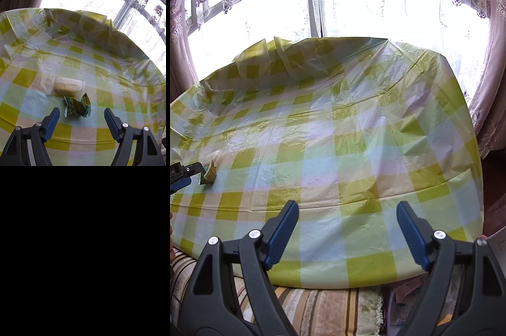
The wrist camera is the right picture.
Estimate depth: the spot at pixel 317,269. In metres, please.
It's roughly 0.16 metres from the lens.
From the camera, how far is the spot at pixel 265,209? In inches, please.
9 inches.
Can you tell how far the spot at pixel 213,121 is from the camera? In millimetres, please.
About 443 millimetres from the camera.
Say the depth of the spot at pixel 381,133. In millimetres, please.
That's 285 millimetres.
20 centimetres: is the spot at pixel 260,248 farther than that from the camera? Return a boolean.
False
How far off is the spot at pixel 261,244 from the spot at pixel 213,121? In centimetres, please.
roughly 60 centimetres
